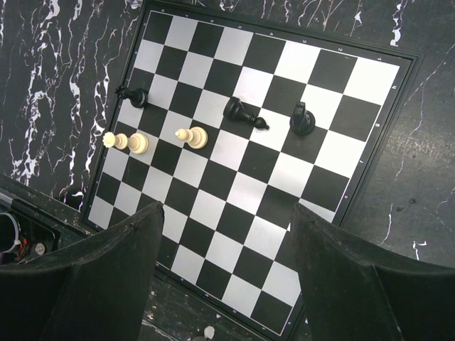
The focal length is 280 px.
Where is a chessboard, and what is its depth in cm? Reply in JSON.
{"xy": [228, 193], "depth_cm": 30.5}
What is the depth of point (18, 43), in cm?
46.4
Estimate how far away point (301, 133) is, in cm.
26.6
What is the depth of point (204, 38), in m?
0.31
